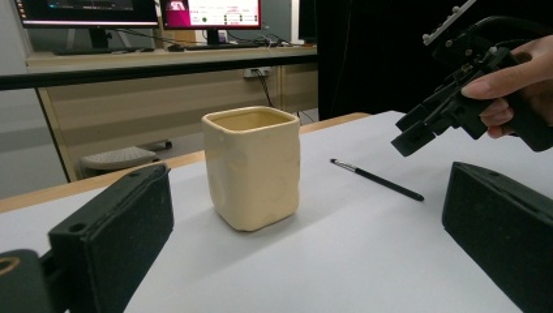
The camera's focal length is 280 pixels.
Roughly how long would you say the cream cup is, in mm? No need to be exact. 134 mm.
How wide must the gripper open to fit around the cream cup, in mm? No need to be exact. I'd put it at 93 mm.
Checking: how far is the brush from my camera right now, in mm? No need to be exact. The camera is 380 mm from the brush.
